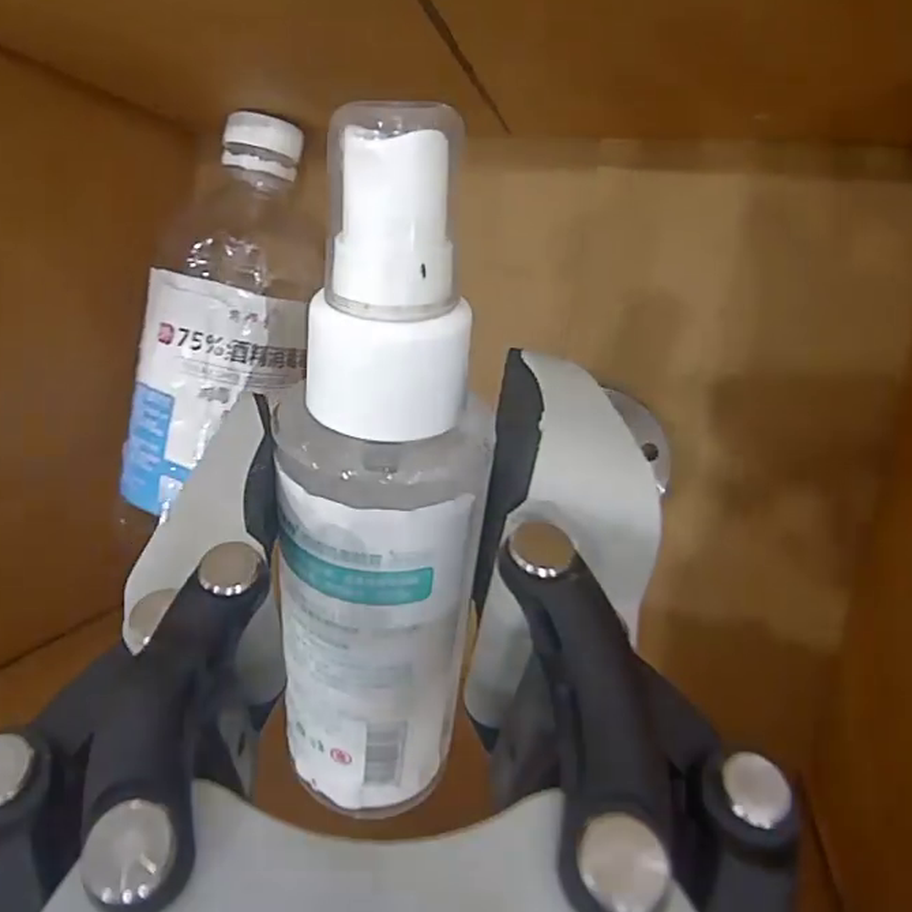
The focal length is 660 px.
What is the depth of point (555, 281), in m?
0.249
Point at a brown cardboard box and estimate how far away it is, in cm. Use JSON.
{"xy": [867, 67], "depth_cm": 14.9}
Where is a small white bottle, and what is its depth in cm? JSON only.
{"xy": [389, 442], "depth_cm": 10.1}
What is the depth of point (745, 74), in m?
0.163
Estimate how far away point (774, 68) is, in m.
0.158
